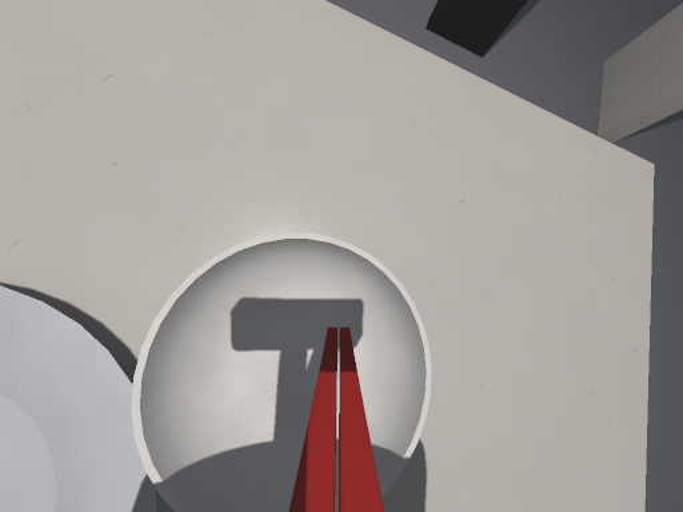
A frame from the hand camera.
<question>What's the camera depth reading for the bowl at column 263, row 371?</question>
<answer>I'd estimate 13.7 centimeters.</answer>
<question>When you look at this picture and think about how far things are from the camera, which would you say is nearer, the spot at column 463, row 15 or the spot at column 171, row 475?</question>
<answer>The spot at column 171, row 475 is nearer.</answer>
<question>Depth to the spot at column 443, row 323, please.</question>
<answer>Around 16.8 centimeters.</answer>
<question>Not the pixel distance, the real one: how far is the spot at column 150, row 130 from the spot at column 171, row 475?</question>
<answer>Roughly 18.2 centimeters in a straight line.</answer>
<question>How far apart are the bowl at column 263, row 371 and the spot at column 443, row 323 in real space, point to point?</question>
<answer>Best guess: 12.0 centimeters.</answer>
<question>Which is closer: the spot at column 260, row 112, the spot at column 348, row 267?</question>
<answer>It looks like the spot at column 348, row 267 is nearer.</answer>
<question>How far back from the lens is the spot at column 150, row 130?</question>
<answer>It's roughly 15.0 centimeters from the lens.</answer>
